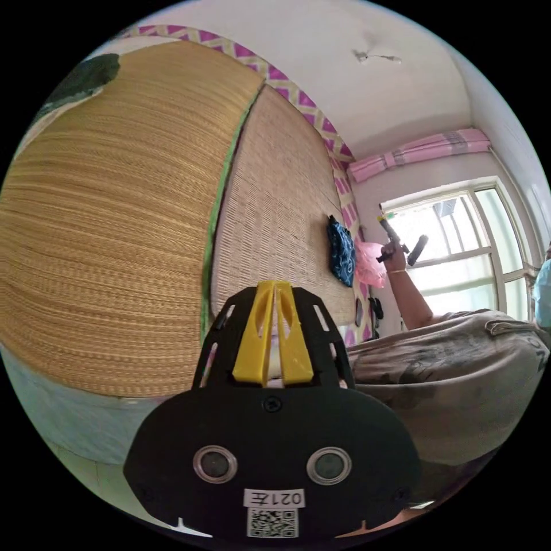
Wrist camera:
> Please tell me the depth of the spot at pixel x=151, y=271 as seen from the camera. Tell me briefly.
Depth: 21.9 cm.
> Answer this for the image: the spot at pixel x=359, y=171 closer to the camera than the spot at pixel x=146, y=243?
No
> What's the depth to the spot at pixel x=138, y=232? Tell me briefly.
The depth is 20.5 cm.
